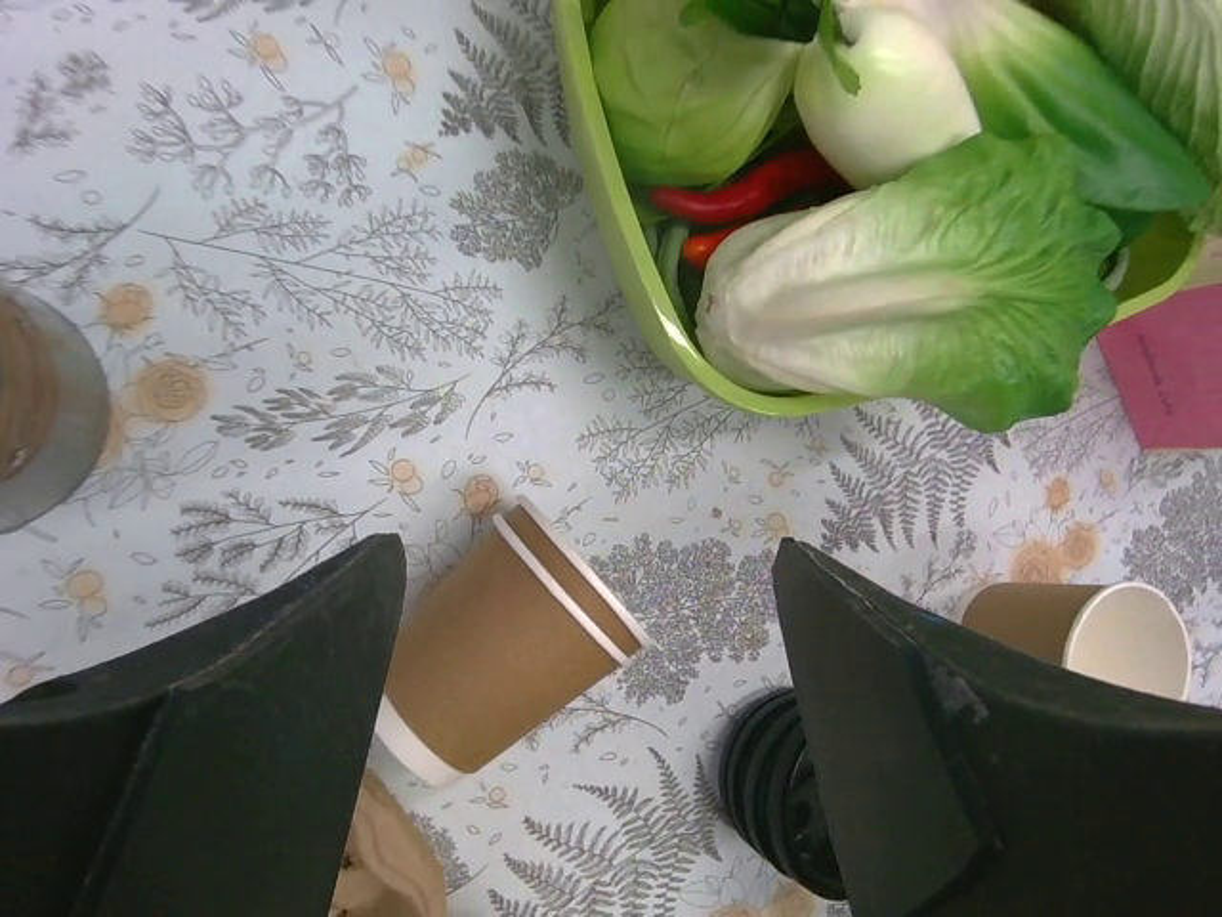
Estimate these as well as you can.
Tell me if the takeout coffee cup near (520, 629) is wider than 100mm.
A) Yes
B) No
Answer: B)
